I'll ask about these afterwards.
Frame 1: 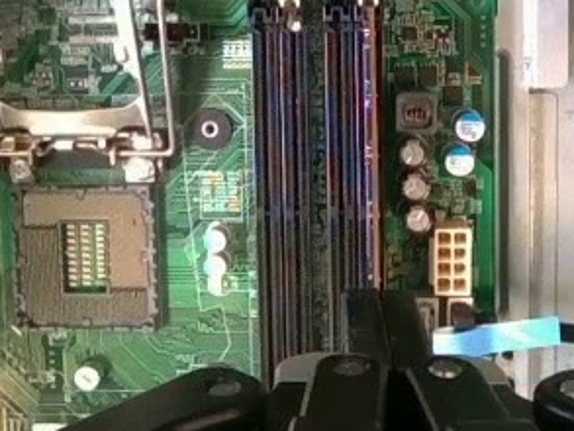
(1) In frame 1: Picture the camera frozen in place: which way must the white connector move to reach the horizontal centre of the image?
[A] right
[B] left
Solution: [B]
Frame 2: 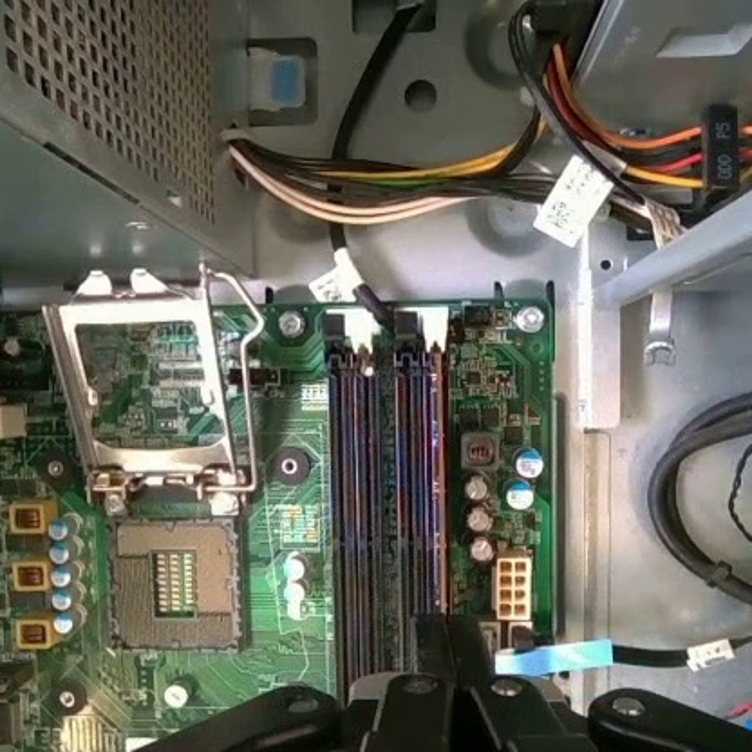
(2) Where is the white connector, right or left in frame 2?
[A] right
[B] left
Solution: [A]
